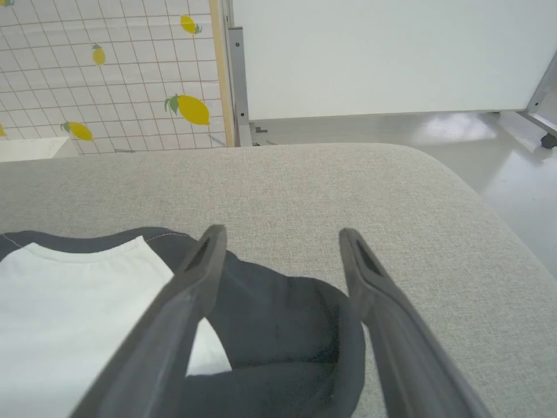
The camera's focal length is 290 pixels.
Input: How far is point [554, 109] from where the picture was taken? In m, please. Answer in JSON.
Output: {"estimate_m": 1.235}
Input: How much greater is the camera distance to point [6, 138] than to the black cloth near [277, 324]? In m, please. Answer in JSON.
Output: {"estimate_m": 0.604}
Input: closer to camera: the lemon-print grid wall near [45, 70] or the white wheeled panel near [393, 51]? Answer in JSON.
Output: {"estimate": "lemon-print grid wall"}
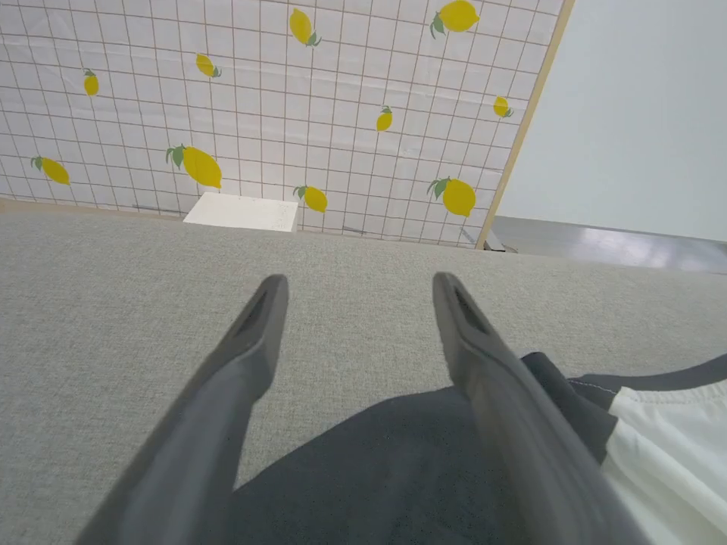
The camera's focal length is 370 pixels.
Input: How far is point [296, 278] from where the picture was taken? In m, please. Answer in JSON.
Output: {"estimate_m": 0.306}
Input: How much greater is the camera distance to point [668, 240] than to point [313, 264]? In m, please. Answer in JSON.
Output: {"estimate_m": 0.995}
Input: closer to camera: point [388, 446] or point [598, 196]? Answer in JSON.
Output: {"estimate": "point [388, 446]"}
